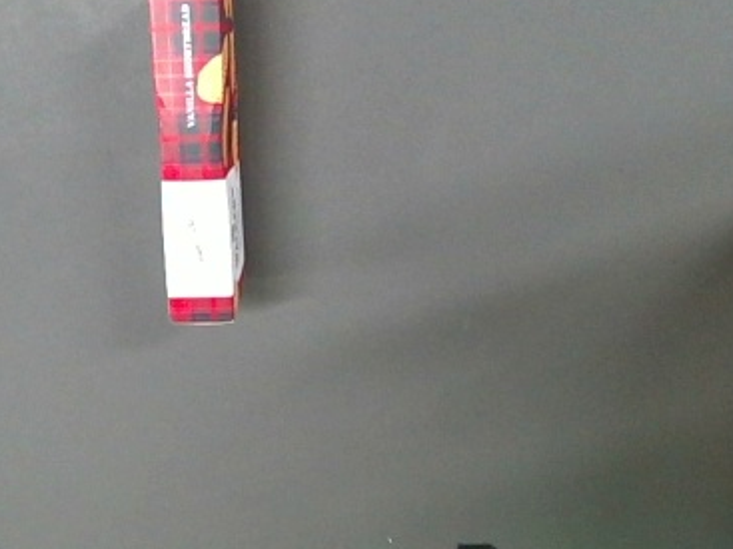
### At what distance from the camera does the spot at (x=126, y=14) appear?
~0.519 meters.

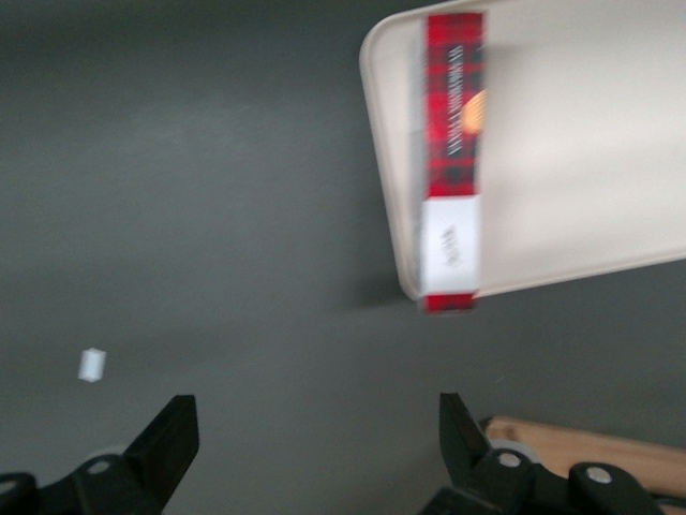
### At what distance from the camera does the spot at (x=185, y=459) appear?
~0.138 meters.

